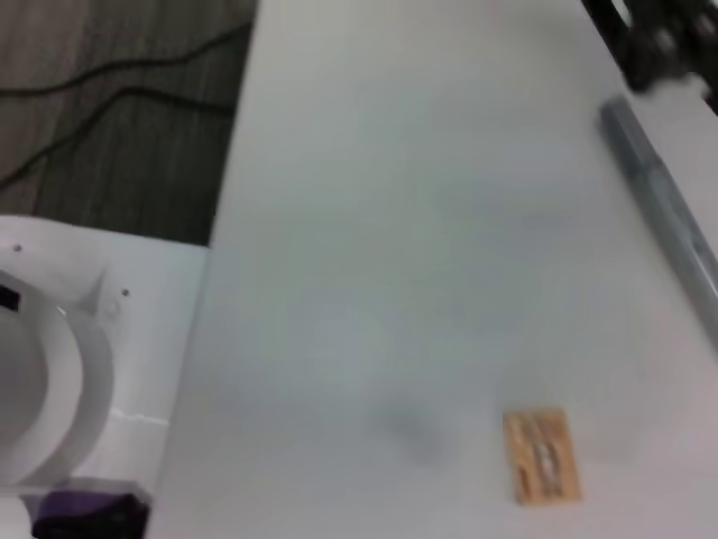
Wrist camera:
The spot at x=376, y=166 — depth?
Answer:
28.9 cm
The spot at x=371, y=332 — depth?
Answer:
27.0 cm
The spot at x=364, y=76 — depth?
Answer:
30.0 cm
